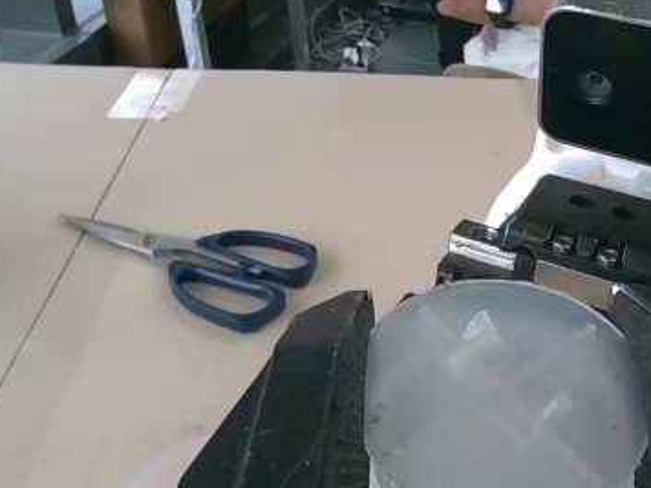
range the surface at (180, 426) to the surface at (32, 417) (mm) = 70
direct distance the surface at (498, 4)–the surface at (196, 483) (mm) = 956
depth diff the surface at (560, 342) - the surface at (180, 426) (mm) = -257
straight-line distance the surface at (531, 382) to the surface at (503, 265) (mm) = 55
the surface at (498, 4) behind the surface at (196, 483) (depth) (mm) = 865
